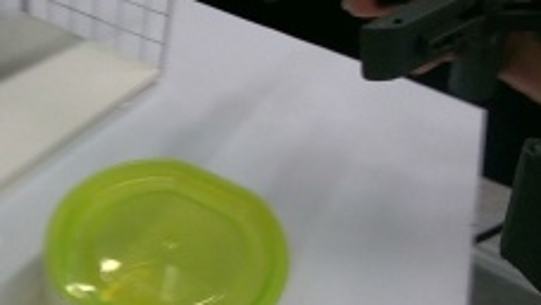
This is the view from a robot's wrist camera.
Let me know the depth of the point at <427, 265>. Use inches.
13.8 inches
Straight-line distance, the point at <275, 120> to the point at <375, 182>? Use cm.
9.6 centimetres
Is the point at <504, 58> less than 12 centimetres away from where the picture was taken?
nope
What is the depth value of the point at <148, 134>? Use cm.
38.3 centimetres
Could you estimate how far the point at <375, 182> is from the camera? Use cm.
41.0 centimetres
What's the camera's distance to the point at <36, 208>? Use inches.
11.6 inches
